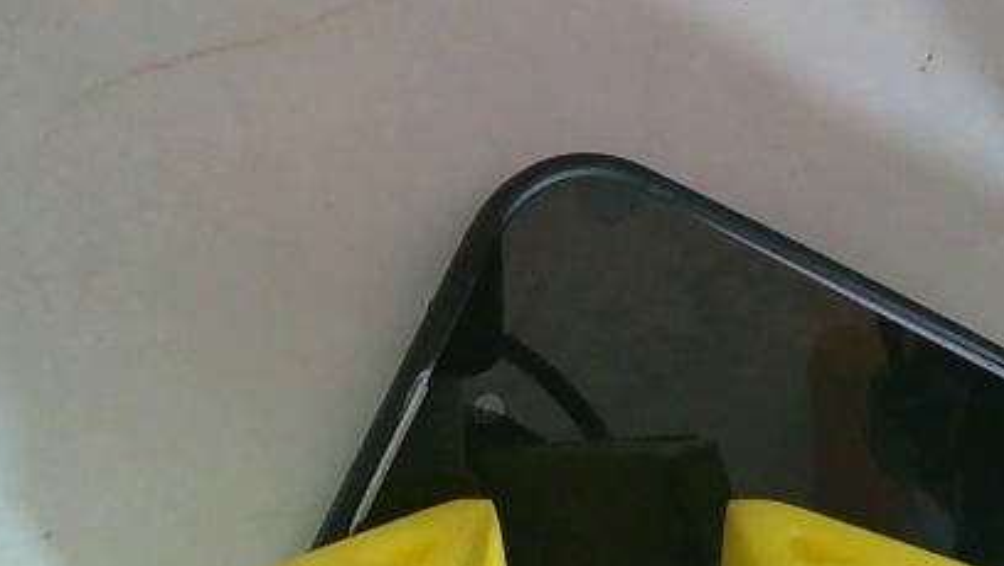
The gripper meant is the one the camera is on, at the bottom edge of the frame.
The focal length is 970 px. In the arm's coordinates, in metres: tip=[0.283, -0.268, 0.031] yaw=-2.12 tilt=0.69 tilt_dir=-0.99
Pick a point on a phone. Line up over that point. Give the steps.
Phone: pixel (631, 358)
Where the gripper would land: (575, 531)
Offset right in the picture ≈ 0.008 m
Offset up in the picture ≈ 0.018 m
Picture right, in the arm's axes = (cos(yaw), sin(yaw)) = (cos(-2.12), sin(-2.12)) = (-0.522, -0.853)
Picture up, in the arm's axes = (-sin(yaw), cos(yaw)) = (0.853, -0.522)
Move = offset right * picture right + offset up * picture up = 0.008 * (-0.522, -0.853) + 0.018 * (0.853, -0.522) = (0.011, -0.016) m
New position = tip + move = (0.283, -0.268) + (0.011, -0.016) = (0.294, -0.284) m
Distance to move = sqrt(0.011^2 + (-0.016)^2) = 0.019 m
Lined up before the move (within 0.02 m)? 0.019 < 0.02, so yes
